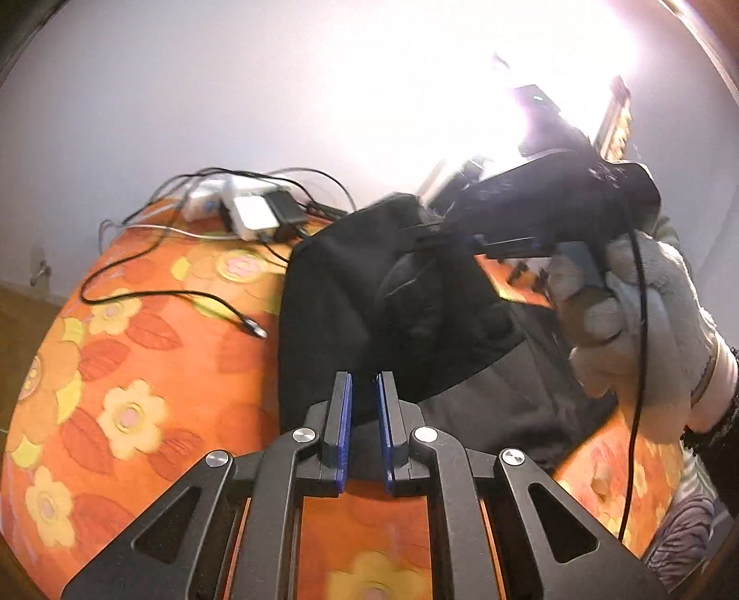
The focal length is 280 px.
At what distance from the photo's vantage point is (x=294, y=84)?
0.31m

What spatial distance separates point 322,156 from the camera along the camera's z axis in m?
0.39

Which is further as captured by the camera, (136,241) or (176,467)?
(136,241)

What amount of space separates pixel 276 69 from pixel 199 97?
0.12m

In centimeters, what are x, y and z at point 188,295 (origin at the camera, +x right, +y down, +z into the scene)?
(-17.2, -0.9, 23.8)

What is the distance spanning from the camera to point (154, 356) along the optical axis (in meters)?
0.18

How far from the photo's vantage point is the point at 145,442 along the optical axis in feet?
0.42

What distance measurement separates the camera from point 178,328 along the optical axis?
0.21 metres

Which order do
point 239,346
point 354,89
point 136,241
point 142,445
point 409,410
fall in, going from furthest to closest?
1. point 354,89
2. point 136,241
3. point 239,346
4. point 142,445
5. point 409,410

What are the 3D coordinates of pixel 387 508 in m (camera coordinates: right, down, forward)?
(0.016, 0.139, 0.156)

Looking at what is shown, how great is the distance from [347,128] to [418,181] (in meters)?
0.15

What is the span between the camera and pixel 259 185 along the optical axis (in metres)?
0.33

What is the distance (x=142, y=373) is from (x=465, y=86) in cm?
54.7

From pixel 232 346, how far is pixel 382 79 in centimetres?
40.3

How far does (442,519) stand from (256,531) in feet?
0.13

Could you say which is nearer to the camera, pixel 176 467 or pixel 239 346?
pixel 176 467

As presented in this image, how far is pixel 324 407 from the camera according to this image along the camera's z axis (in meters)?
0.09

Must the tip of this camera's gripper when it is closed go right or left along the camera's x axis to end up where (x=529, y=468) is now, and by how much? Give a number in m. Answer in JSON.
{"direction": "right", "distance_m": 0.044}

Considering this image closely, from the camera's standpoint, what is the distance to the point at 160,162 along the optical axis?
330 millimetres

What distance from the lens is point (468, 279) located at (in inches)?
6.05

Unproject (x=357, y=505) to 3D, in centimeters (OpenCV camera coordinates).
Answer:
(-0.5, 13.3, 15.3)

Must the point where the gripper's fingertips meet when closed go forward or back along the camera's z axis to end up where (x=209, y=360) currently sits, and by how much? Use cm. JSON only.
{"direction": "forward", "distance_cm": 6.8}

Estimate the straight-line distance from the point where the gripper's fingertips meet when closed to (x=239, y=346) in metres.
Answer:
0.14

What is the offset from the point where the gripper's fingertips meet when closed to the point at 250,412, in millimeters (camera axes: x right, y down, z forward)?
(-80, 42, 48)

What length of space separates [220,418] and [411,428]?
14.8 cm

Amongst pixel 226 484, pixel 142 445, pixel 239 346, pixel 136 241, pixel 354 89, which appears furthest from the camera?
pixel 354 89

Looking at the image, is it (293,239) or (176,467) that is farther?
(293,239)
